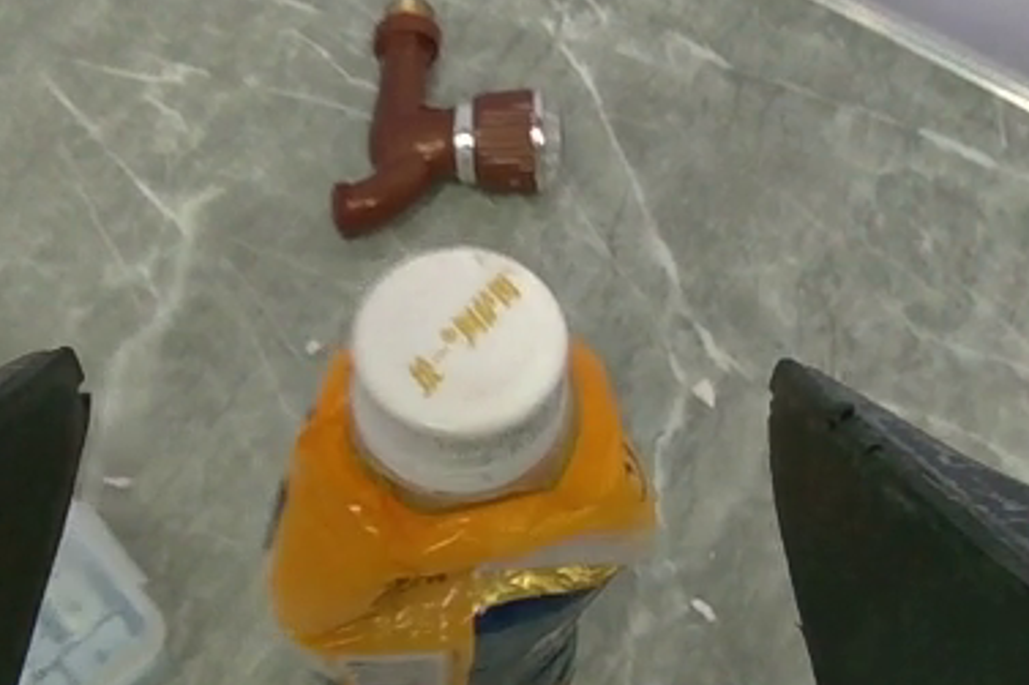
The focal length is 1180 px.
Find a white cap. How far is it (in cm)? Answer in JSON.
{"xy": [462, 337], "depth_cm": 15.9}
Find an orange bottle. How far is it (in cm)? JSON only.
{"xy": [462, 519], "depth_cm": 17.1}
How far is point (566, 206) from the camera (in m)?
0.45
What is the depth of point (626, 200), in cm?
44.8
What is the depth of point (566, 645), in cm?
24.6
